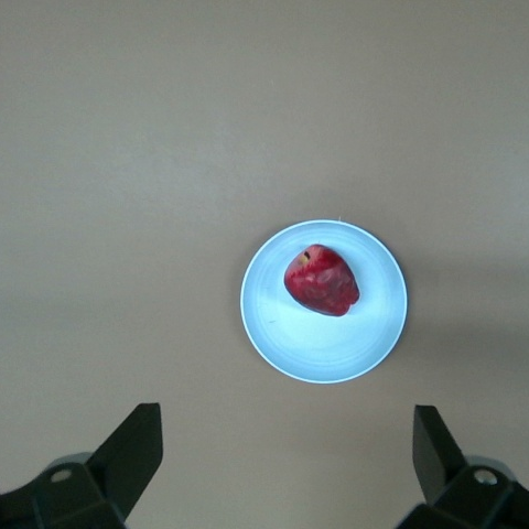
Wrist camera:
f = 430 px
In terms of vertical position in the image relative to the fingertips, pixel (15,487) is further down.
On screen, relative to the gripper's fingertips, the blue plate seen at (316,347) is higher.
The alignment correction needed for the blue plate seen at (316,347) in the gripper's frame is 0.5 in right and 2.8 in down.
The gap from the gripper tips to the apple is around 11.7 in.
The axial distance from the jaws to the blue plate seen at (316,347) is 14.7 in.
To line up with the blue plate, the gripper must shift right.
